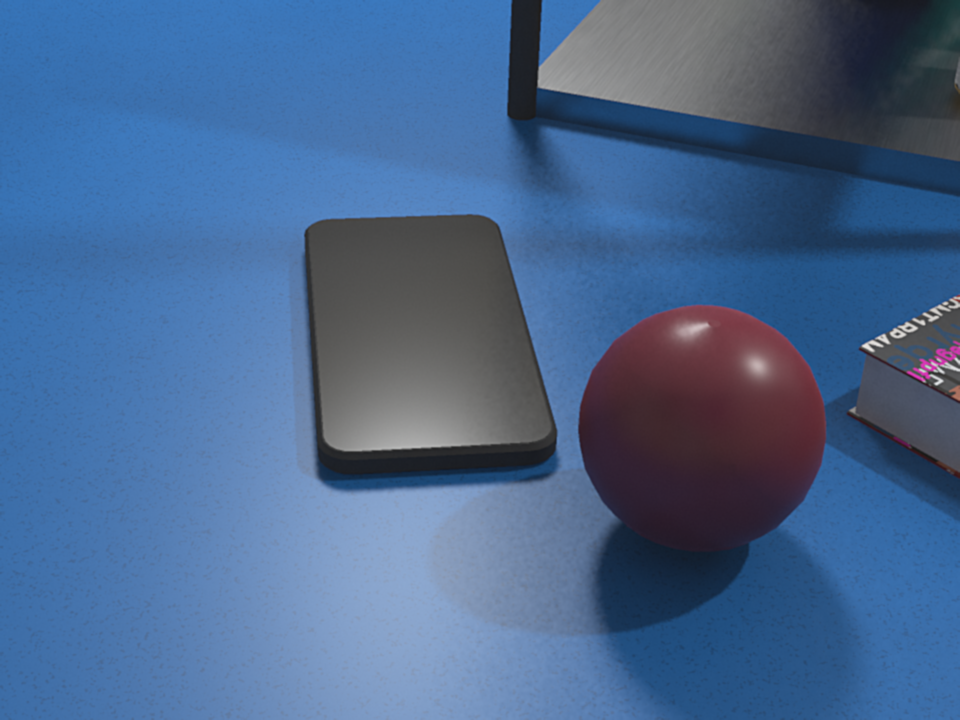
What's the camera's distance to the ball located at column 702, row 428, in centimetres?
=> 39.2
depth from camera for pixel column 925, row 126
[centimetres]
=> 64.5
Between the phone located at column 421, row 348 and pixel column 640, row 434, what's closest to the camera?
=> pixel column 640, row 434
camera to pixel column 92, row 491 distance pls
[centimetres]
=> 44.8
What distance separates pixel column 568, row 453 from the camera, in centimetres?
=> 47.0
